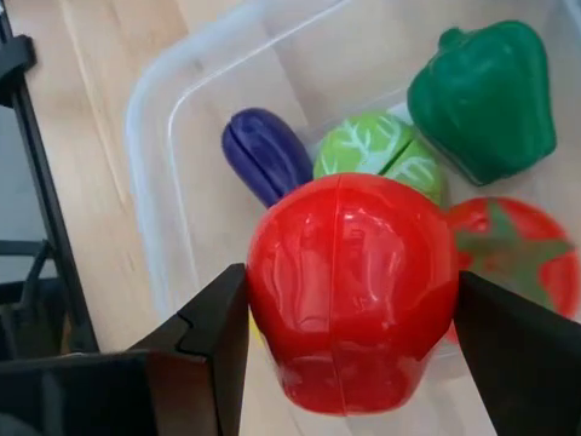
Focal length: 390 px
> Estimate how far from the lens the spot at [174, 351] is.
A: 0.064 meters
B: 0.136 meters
A: 0.064 meters
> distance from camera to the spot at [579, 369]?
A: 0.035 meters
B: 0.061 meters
B: 0.061 meters
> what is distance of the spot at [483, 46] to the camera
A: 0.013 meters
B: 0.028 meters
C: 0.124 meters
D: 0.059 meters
C: 0.124 meters
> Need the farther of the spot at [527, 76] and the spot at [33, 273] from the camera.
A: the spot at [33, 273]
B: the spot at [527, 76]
A: the spot at [33, 273]
